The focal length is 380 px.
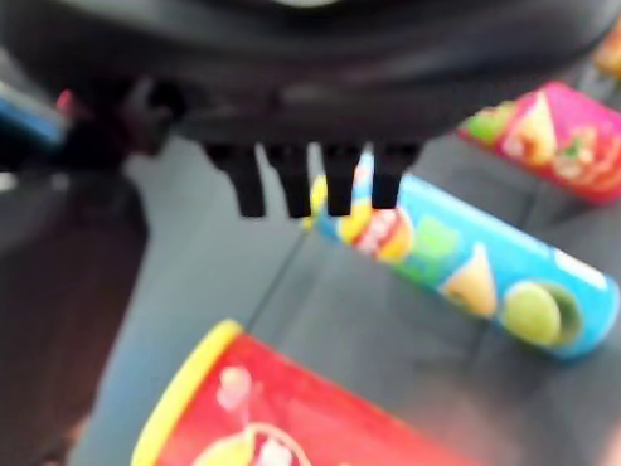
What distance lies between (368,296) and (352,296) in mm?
16

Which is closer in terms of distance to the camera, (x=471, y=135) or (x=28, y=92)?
(x=28, y=92)

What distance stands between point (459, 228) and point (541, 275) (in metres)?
0.049

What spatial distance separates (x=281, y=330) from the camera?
35.0 centimetres

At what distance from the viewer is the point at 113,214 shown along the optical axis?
64 mm

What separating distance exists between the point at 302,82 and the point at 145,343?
35.4cm

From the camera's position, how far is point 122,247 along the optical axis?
69mm

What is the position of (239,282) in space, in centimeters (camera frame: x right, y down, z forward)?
(-6.7, 4.8, 36.7)

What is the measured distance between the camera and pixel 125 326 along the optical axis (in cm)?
36.0

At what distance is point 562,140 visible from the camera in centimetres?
23.2

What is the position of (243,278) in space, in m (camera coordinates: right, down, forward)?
(-0.064, 0.044, 0.369)

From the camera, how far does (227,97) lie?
0.203 ft

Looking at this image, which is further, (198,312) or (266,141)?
(198,312)

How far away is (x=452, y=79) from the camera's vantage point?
54mm

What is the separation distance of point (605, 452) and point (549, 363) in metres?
0.073

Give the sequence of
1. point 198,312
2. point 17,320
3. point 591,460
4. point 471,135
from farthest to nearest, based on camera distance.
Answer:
point 198,312 → point 471,135 → point 591,460 → point 17,320

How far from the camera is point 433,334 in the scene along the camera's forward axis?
1.125ft
